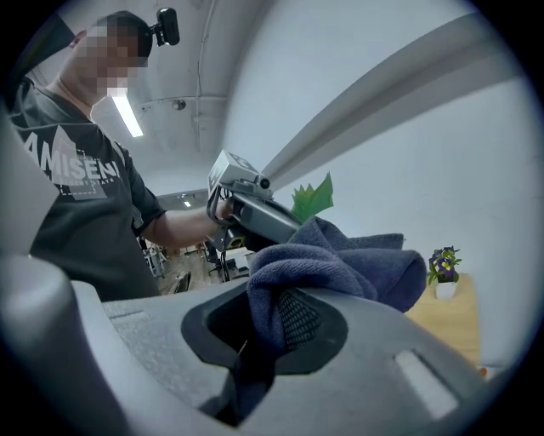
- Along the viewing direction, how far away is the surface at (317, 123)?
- Estimated at 50.8 cm.
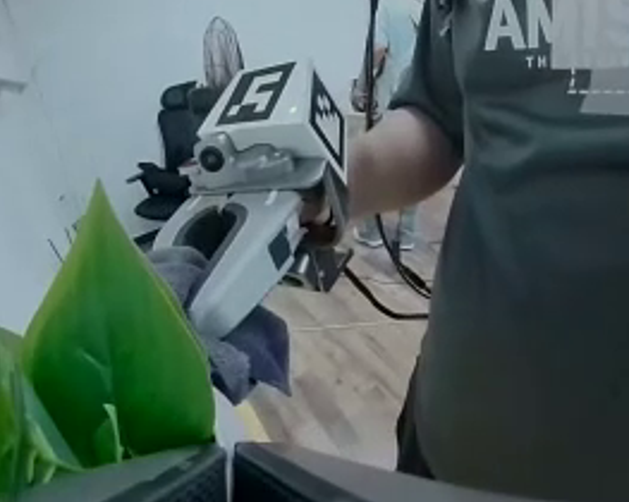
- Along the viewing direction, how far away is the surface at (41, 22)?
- Estimated at 175.7 cm.
